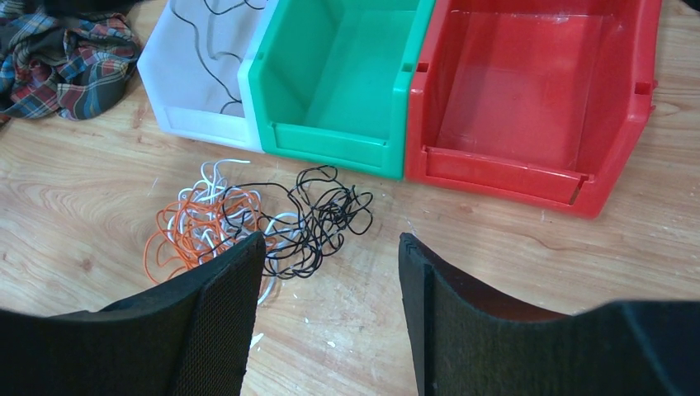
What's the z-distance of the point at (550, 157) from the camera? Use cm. Close to 25.2 centimeters.
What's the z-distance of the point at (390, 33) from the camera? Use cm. Close to 32.7 centimeters.
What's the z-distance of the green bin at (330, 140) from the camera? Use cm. Close to 26.4 centimeters.
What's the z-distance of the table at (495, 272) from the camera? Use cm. Close to 24.4 centimeters.
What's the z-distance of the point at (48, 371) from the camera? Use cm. Close to 4.4 centimeters.
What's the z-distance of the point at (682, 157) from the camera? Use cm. Close to 23.0 centimeters.
